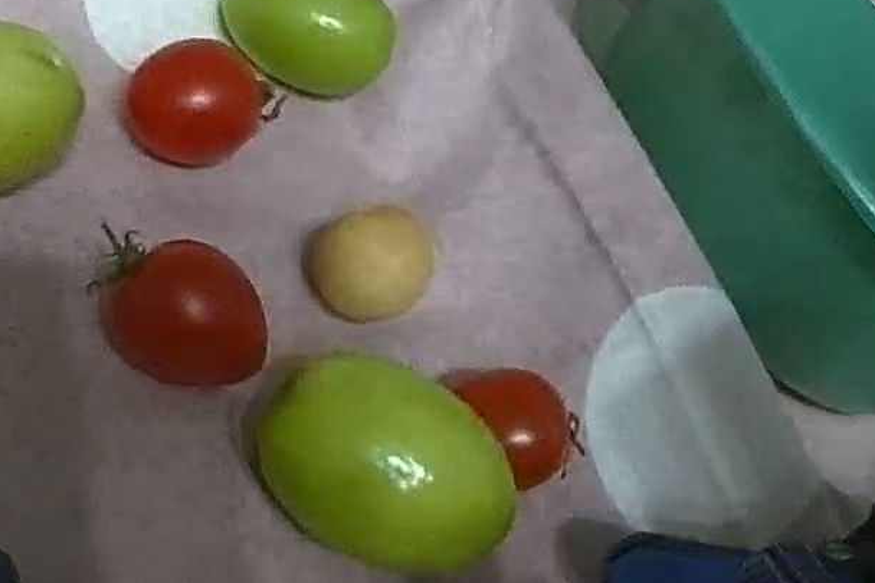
**Question:** Smaller in real life: the tan fruit located at (369, 262) or the large green fruit located at (390, 464)?
**Answer:** tan fruit

**Question:** Toward the green bowl located at (822, 176): must the tan fruit located at (369, 262) shift left or right in the frame?
**Answer:** right

**Question:** Could you check if the green bowl located at (822, 176) is to the left or right of the large green fruit located at (390, 464) in this image?
**Answer:** right

**Question:** quick one: in the image, would the large green fruit located at (390, 464) go down or up to get to the green bowl located at (822, 176)?
**Answer:** up

